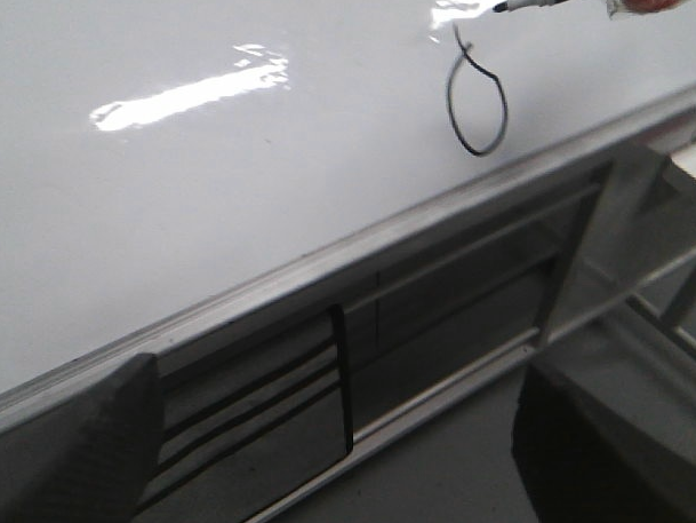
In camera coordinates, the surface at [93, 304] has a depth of 0.303 m.
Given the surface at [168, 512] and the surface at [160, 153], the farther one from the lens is the surface at [168, 512].
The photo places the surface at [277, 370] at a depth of 0.460 m.
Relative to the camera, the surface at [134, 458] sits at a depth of 0.101 m.
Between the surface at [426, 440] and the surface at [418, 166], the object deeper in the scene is the surface at [426, 440].
